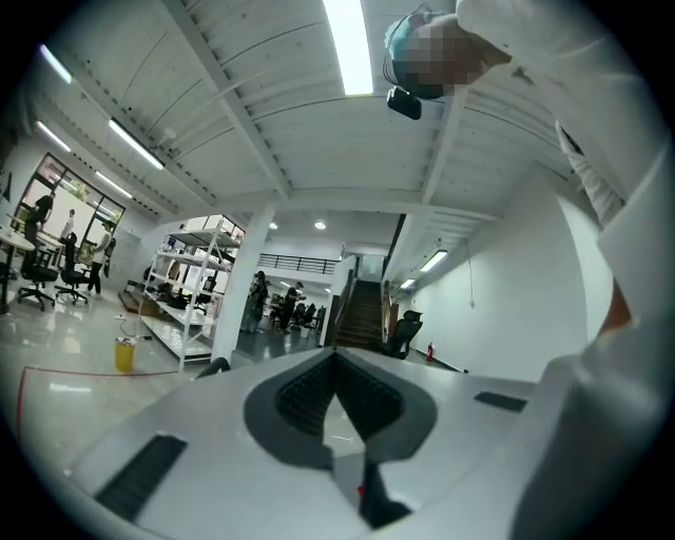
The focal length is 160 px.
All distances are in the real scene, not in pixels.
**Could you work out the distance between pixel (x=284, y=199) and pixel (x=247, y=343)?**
2.47 m

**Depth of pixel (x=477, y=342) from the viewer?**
1.94 m

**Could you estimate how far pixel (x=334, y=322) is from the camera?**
3.56 m

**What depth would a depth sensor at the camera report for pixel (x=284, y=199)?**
2.23 m

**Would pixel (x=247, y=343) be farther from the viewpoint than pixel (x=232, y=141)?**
yes

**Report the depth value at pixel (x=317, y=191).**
2.17 m

